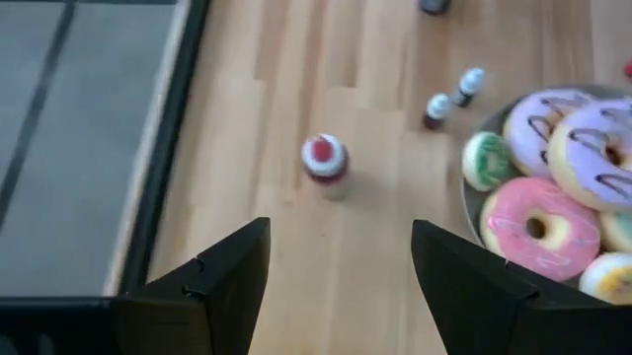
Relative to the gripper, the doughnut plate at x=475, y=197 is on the right.
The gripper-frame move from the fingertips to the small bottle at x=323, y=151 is one centimetre to the left, zero centimetres up and eleven centimetres forward.
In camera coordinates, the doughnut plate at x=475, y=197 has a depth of twenty-seven centimetres.
